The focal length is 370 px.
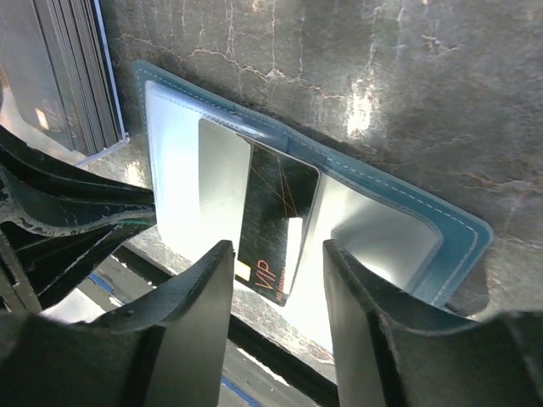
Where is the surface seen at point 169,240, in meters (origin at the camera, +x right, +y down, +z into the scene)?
(-0.061, 0.022, 0.219)

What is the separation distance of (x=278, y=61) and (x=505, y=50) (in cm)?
6.9

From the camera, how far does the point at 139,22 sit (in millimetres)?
161

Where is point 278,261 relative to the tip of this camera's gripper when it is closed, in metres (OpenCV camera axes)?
(0.000, 0.008, 0.016)

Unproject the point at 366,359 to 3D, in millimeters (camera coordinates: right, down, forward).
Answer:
(18, 29, 68)

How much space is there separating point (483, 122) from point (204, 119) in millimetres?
106

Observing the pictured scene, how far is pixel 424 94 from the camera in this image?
10.4cm

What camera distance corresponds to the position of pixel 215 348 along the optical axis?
0.327 feet

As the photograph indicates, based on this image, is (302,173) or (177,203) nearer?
(302,173)

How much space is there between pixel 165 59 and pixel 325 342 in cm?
15.5

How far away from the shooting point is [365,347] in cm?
6.9

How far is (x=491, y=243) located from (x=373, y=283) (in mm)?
47

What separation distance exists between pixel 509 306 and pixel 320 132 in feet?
0.286

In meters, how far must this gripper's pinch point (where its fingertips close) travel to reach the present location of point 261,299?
0.072

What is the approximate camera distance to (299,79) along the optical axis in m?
0.127

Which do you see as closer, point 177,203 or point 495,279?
point 495,279

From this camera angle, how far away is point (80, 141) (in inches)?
7.64

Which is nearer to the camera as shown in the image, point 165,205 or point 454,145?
point 454,145

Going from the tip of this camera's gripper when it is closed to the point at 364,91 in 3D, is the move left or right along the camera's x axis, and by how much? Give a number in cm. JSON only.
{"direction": "right", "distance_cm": 2.6}

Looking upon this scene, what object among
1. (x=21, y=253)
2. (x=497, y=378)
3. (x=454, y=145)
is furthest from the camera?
(x=21, y=253)

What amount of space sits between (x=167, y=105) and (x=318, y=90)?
0.254 feet

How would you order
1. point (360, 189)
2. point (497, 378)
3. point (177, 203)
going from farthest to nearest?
point (177, 203)
point (360, 189)
point (497, 378)

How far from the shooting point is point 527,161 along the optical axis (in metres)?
0.096

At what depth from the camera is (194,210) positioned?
18.8cm

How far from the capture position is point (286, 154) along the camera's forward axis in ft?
0.453

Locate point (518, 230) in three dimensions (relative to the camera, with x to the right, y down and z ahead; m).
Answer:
(0.074, 0.008, 0.106)

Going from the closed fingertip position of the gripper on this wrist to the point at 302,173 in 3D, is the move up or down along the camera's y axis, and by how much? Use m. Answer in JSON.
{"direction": "up", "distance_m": 0.029}
